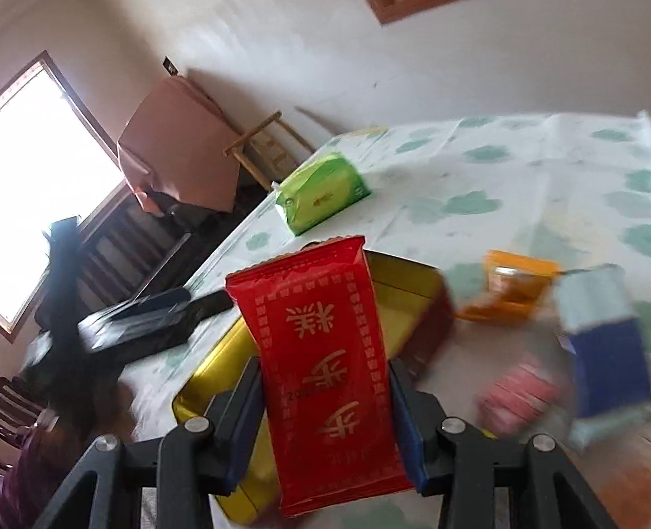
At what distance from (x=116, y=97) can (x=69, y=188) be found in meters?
0.931

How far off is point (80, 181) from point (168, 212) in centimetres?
105.5

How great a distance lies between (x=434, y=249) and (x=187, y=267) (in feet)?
7.044

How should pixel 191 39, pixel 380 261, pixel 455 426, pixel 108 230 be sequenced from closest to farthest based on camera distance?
pixel 455 426, pixel 380 261, pixel 191 39, pixel 108 230

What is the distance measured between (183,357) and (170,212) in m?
1.968

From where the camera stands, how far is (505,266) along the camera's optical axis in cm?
20.8

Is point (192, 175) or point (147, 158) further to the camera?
point (192, 175)

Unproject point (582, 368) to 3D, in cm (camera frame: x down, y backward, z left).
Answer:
(5.7, -12.7, -14.7)

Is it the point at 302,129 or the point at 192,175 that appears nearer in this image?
the point at 302,129

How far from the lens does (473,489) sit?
0.049m

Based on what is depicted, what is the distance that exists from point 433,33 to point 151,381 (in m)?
1.333

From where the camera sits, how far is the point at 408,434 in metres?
0.077

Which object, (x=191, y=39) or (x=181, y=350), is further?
(x=191, y=39)

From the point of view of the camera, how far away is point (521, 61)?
2.474ft

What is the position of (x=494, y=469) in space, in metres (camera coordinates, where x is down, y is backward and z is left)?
(0.051, -0.058, -0.043)

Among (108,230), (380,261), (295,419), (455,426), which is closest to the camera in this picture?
(455,426)

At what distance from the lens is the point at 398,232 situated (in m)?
0.361

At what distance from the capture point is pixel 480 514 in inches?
1.66

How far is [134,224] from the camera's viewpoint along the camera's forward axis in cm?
236.2

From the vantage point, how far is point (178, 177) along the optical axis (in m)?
2.001

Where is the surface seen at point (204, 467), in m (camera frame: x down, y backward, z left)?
(0.050, -0.062, 0.030)

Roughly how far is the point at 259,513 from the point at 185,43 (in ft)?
8.287

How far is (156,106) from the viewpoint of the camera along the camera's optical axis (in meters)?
1.865
